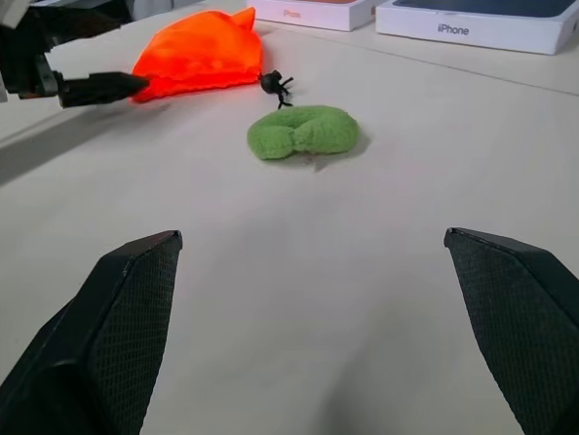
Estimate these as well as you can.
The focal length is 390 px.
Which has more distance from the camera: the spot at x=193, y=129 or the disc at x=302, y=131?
the spot at x=193, y=129

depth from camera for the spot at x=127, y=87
~32.9 cm

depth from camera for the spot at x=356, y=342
~14.7 cm

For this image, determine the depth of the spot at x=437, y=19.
~37.4 cm

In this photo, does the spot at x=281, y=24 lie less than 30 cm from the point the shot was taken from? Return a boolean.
false

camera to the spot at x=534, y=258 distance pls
~7.3 cm

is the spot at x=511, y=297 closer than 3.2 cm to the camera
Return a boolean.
false

